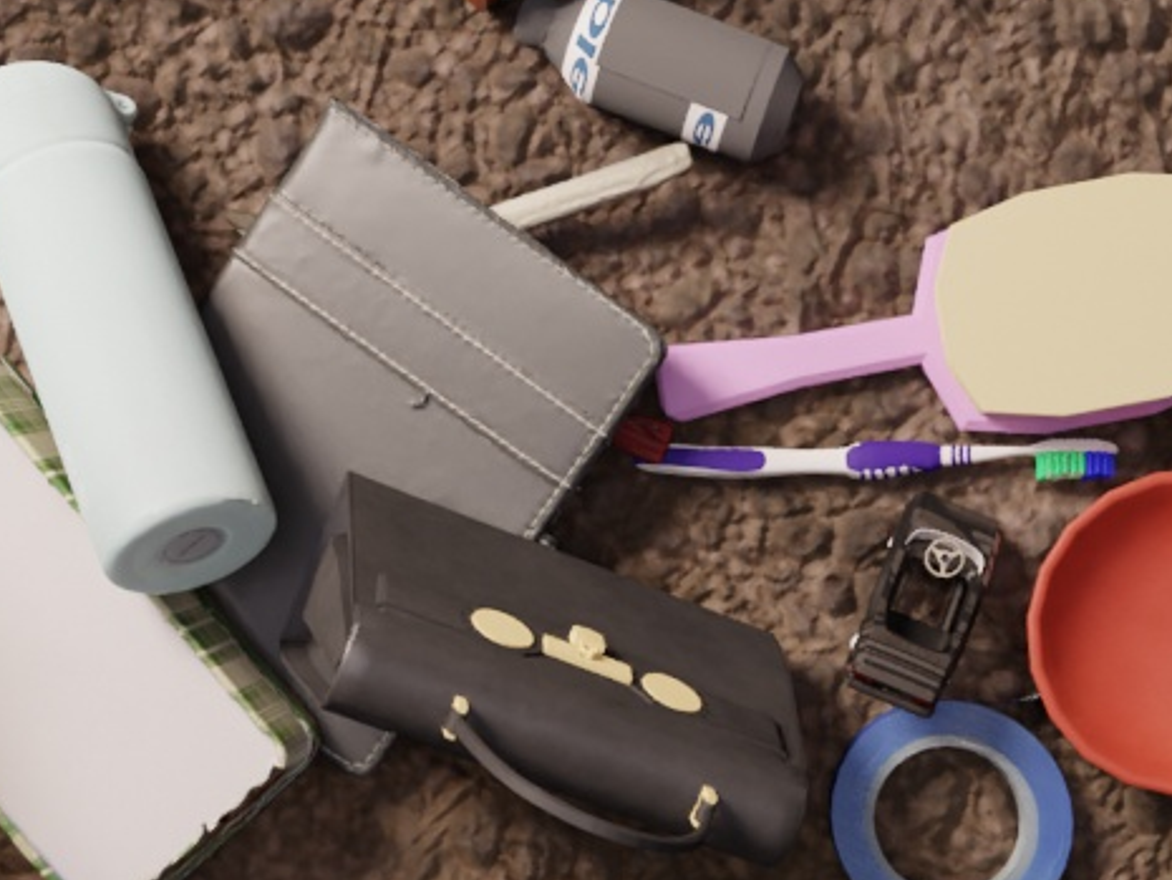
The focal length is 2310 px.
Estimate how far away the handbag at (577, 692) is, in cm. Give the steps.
Edges: (310, 582), (808, 786)
True span ≈ 18.3 cm
Apparent span = √((808 − 310)² + (786 − 582)²) = 538 px
Distance = focal length × true span ÷ apparent span = 2310 × 18.3 ÷ 538 = 78.6 cm
